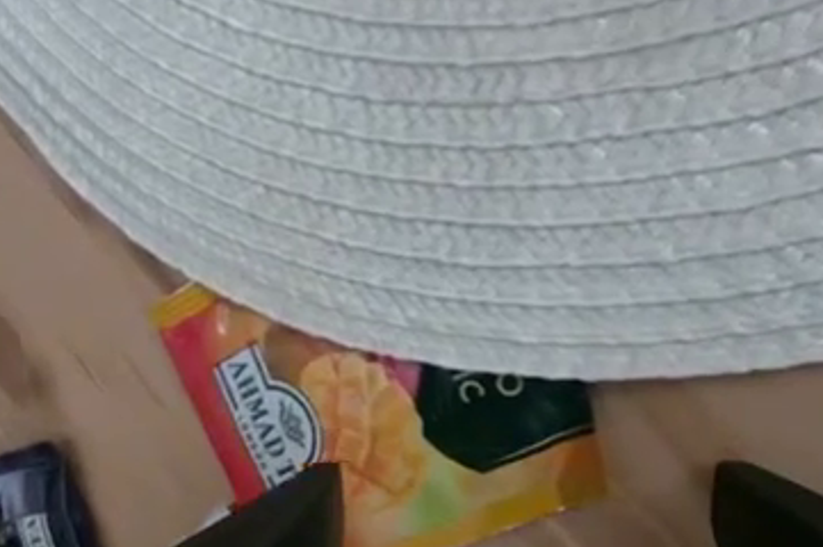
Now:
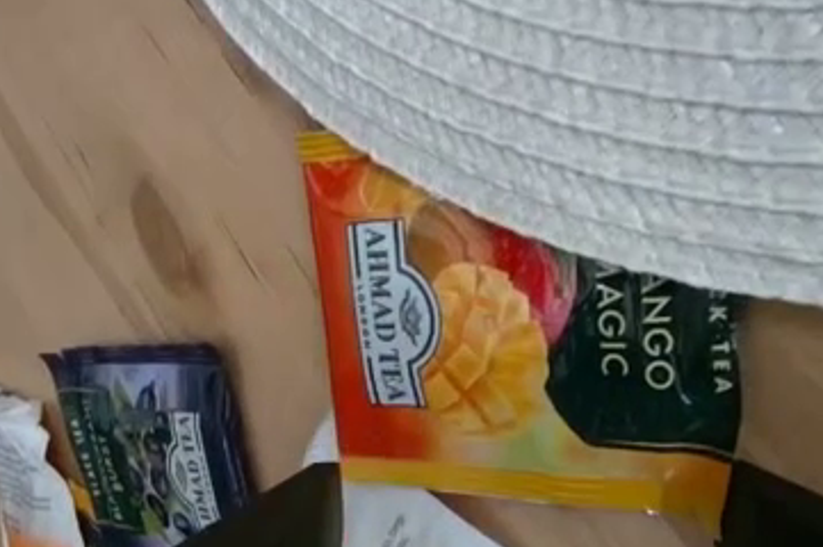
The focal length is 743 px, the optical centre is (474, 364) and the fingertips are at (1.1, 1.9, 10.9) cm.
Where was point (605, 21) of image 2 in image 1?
[357, 158]
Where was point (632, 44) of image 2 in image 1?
[379, 176]
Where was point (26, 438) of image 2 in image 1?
out of view
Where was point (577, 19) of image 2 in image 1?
[336, 156]
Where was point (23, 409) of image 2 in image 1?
out of view
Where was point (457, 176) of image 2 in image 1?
[255, 286]
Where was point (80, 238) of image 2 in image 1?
out of view
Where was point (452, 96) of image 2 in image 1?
[245, 221]
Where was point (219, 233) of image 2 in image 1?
[58, 346]
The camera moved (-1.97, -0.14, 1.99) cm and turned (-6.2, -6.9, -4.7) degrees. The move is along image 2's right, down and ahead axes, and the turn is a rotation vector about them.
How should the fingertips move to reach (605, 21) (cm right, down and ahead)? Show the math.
Same point in image 1: (357, 158)
Lens distortion: small
Without the rotation = (357, 158) rotated by (6.2, 6.9, 4.7) degrees = (466, 65)
Disparity in x = 466 - 605 = -139 px
Pixels from centre = 466 - 474 = -8 px
Depth = (focal length · move right - pixels from centre · move ahead) / disparity = (743 · (-1.97) - (-8) · 1.99) / (-139) = (-1463.71 - (-15.92)) / (-139) = -1447.79 / (-139) = 10.4 cm
Right of the camera = (x - centre x) · depth / focal length = (605 - 474) · 10.4 / 743 = 1.8 cm
Down from the camera = (y - centre y) · depth / focal length = (21 - 364) · 10.4 / 743 = -4.8 cm
Offset = (right, down, depth) - fingertips = (1.8, -4.8, 10.4) - (1.1, 1.9, 10.9) = (0.7, -6.7, -0.5) cm
Would the fingertips close on that exact spot? no
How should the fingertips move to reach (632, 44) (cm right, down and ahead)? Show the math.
Same point in image 1: (379, 176)
Lens distortion: small
Without the rotation = (379, 176) rotated by (6.2, 6.9, 4.7) degrees = (487, 86)
Disparity in x = 487 - 632 = -145 px
Pixels from centre = 487 - 474 = 13 px
Depth = (focal length · move right - pixels from centre · move ahead) / disparity = (743 · (-1.97) - 13 · 1.99) / (-145) = (-1463.71 - 25.87) / (-145) = -1489.58 / (-145) = 10.3 cm
Right of the camera = (x - centre x) · depth / focal length = (632 - 474) · 10.3 / 743 = 2.2 cm
Down from the camera = (y - centre y) · depth / focal length = (44 - 364) · 10.3 / 743 = -4.4 cm
Offset = (right, down, depth) - fingertips = (2.2, -4.4, 10.3) - (1.1, 1.9, 10.9) = (1.1, -6.3, -0.6) cm
Would the fingertips close on that exact spot? no
